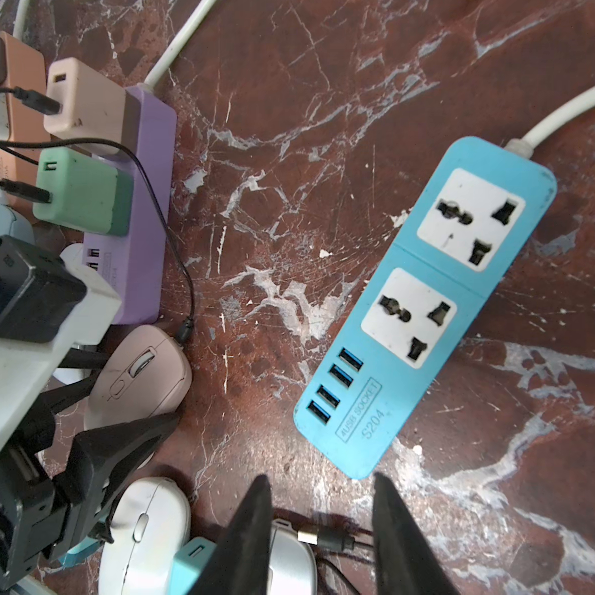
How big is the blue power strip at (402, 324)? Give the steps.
Physical size ≈ 15.9 cm
Edge pixels: (320, 450), (514, 154)
Size in pixels = √((514 - 320)² + (450 - 154)²) = 354 px
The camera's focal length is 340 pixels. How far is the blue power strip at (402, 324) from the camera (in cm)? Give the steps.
Depth = focal length × physical size / size in pixels = 340 × 15.9 / 354 = 15.3 cm
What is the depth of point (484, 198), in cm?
15.0
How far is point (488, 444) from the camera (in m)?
0.173
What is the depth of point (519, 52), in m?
0.174
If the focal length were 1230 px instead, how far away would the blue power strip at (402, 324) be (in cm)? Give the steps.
Depth = focal length × physical size / size in pixels = 1230 × 15.9 / 354 = 55.2 cm
